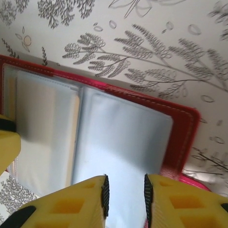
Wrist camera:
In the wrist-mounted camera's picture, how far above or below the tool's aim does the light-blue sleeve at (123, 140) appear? 0.6cm up
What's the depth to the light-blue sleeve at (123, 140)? approx. 11.6cm
